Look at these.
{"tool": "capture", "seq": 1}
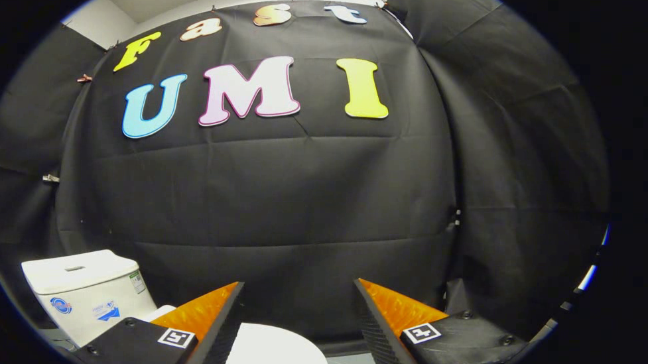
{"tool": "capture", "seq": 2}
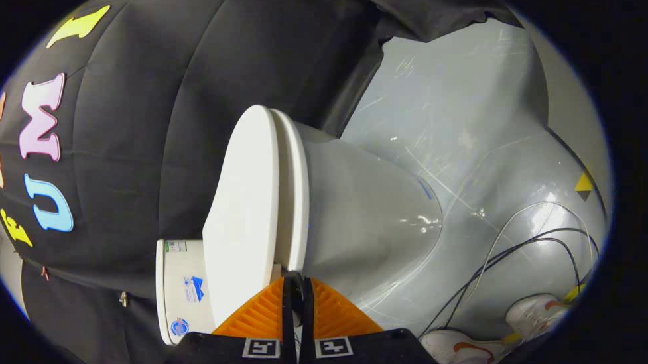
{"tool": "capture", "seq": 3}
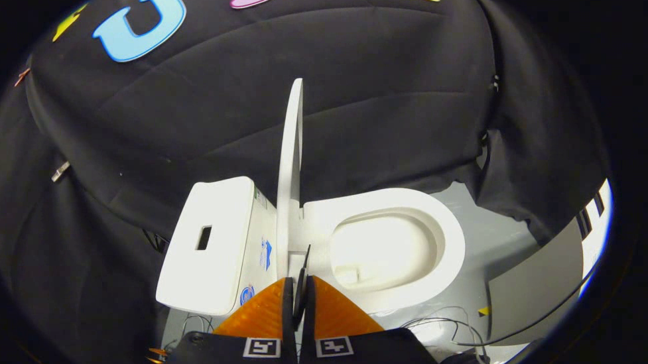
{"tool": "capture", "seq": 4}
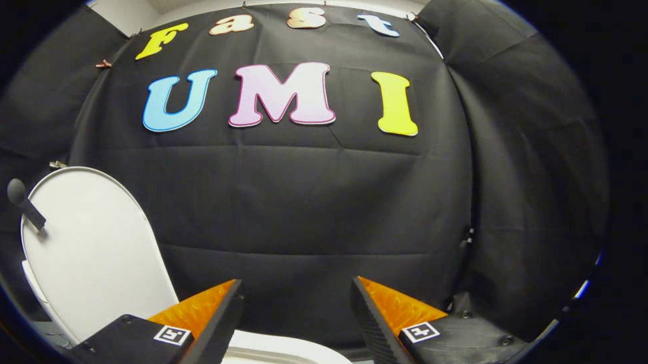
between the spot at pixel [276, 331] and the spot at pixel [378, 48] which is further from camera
I'd go with the spot at pixel [378, 48].
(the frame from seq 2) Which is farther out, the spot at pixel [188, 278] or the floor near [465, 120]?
The farther one is the floor near [465, 120].
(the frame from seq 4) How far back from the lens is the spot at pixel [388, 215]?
It's 67.6 cm away.
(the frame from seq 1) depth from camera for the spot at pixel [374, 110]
About 73.9 cm from the camera.
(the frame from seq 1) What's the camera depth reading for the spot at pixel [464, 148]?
The depth is 70.4 cm.
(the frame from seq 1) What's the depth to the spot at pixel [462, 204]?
70.9 cm, roughly.
